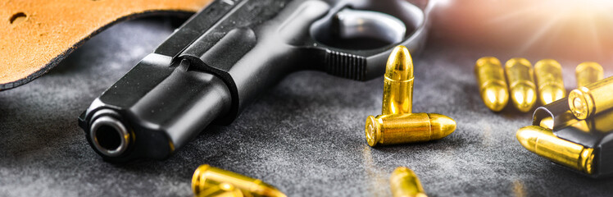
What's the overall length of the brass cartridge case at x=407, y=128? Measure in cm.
approximately 2.9 centimeters
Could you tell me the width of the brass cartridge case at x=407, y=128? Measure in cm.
approximately 0.9 centimeters
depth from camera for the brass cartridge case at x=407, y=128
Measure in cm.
approximately 28.6 centimeters
